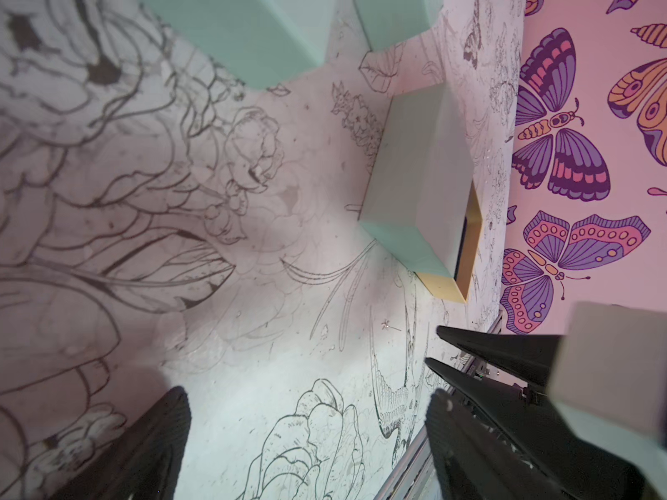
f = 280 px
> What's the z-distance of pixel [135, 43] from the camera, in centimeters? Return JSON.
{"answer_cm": 7.8}
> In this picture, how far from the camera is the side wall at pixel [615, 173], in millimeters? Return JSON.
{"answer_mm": 571}
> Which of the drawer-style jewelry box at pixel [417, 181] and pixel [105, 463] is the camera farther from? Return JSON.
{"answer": "drawer-style jewelry box at pixel [417, 181]"}
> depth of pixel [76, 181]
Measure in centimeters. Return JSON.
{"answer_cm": 7.0}
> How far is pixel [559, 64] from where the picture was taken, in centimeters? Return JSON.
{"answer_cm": 60.5}
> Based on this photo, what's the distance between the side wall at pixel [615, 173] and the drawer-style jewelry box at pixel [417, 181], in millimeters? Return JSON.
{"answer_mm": 631}
